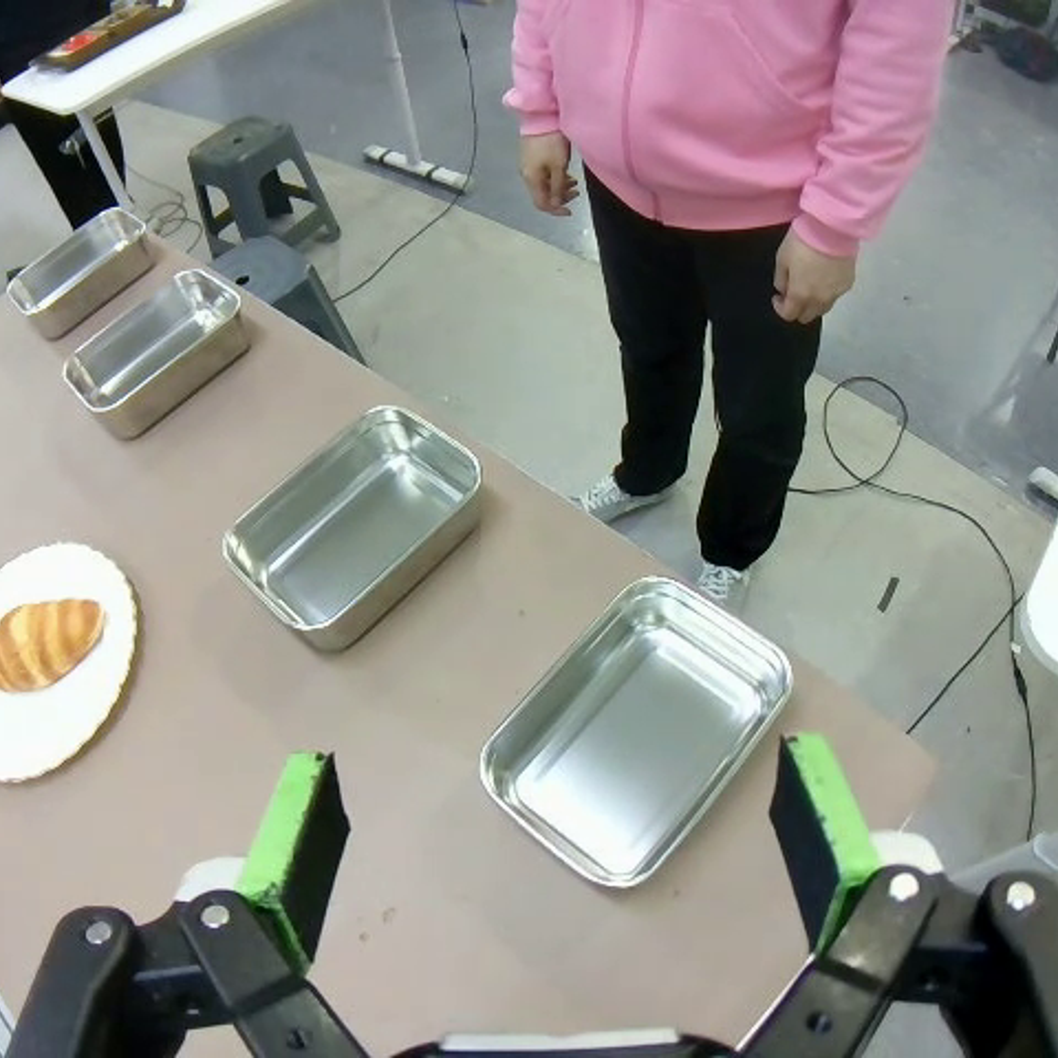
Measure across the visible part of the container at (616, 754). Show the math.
Actual size ≈ 18.4 cm
Edge pixels: (544, 842), (726, 616)
Size in pixels = √((726 - 544)² + (842 - 616)²) = 290 px
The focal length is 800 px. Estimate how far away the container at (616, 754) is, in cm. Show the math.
Depth = focal length × actual size / size in pixels = 800 × 18.4 / 290 = 50.8 cm
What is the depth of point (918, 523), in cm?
158.5
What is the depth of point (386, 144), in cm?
270.5
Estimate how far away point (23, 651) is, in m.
0.55
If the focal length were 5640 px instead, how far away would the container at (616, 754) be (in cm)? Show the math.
Depth = focal length × actual size / size in pixels = 5640 × 18.4 / 290 = 357.8 cm
